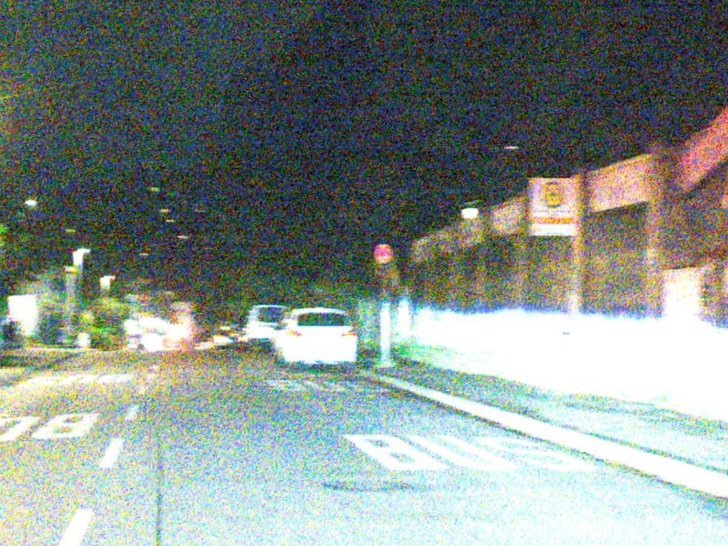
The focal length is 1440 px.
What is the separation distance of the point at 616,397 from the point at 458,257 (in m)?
14.7

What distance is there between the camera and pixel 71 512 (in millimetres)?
11159

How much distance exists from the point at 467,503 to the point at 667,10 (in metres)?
12.3

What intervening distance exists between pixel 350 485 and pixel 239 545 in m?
3.17

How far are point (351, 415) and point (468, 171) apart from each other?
106 ft

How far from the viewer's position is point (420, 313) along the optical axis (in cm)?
4121

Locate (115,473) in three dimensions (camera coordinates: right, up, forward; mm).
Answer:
(-2272, -1762, 13630)

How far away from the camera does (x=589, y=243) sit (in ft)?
77.9

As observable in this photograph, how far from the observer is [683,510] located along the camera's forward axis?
10.7m

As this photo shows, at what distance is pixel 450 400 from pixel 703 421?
8.20 meters

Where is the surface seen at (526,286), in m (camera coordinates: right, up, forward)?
(3.17, -0.26, 27.93)

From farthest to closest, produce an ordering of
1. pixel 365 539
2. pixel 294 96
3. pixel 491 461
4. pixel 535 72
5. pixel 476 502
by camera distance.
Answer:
pixel 294 96 → pixel 535 72 → pixel 491 461 → pixel 476 502 → pixel 365 539

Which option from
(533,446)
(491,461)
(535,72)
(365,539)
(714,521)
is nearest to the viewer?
(365,539)

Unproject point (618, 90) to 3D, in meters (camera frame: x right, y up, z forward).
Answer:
(4.07, 2.81, 22.82)

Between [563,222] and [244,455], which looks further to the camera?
[563,222]

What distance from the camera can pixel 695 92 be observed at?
2174 centimetres

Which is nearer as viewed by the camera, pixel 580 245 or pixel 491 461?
pixel 491 461

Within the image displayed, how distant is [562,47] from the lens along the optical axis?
23359 mm

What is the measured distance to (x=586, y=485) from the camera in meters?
12.5

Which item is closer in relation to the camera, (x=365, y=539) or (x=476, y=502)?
(x=365, y=539)

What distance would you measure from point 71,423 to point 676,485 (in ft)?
32.2

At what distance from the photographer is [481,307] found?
32.0 m

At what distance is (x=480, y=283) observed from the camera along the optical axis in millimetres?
32113
